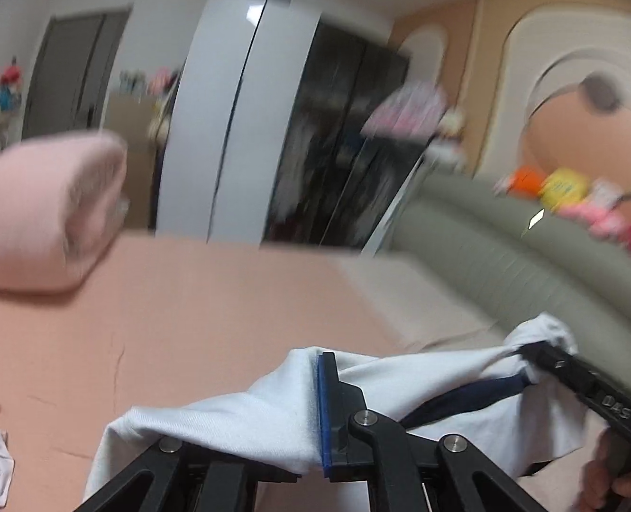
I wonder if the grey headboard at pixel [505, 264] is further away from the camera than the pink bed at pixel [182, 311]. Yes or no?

yes

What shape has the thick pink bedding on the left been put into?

It is folded over into a thick, rounded bundle.

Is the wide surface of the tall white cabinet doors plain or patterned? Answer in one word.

Plain

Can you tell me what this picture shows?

Black grippers hold up a white piece of fabric with a dark section over a bed in a bedroom, with wardrobes and colorful soft toys in the background.

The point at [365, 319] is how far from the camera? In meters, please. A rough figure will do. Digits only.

1.0

